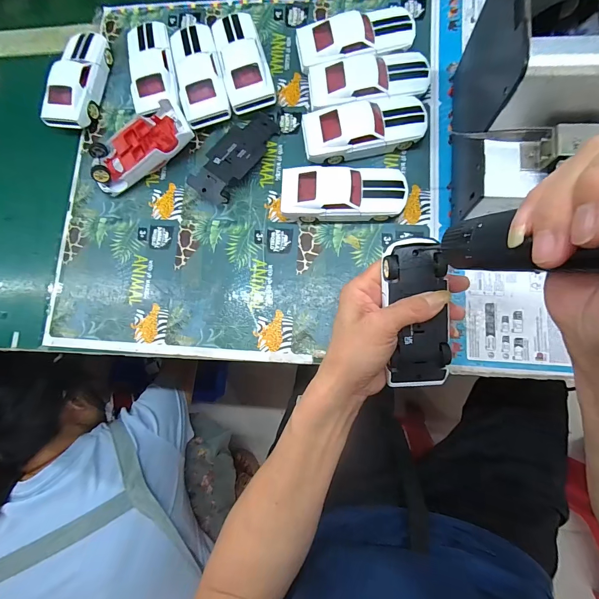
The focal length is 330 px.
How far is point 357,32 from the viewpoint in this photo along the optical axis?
1.163 feet

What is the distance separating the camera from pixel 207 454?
0.724m

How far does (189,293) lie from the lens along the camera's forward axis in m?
0.366

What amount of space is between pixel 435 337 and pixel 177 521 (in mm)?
567

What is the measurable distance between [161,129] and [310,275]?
0.785ft

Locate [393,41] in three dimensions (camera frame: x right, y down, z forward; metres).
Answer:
(0.105, -0.288, 0.363)

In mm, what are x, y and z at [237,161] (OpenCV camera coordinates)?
(-69, -154, 362)

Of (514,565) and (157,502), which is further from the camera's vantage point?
(157,502)

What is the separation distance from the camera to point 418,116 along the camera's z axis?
0.347 meters

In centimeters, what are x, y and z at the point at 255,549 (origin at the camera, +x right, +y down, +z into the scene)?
(-4.0, 22.8, 29.7)

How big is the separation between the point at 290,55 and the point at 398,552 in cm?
59.0

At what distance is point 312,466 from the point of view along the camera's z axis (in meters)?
0.293

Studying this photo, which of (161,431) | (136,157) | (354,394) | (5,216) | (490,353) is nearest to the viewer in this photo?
(354,394)

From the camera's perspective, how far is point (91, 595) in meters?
0.496

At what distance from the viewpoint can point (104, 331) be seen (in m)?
0.371

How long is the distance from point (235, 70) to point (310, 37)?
9.2cm

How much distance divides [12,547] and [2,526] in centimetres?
3.4

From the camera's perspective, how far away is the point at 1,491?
498 mm

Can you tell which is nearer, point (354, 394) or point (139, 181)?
point (354, 394)

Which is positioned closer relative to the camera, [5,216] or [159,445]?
[5,216]

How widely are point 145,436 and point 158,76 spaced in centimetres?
56.2

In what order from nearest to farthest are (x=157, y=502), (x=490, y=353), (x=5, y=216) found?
(x=490, y=353) → (x=5, y=216) → (x=157, y=502)

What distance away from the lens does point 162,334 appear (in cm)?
36.0
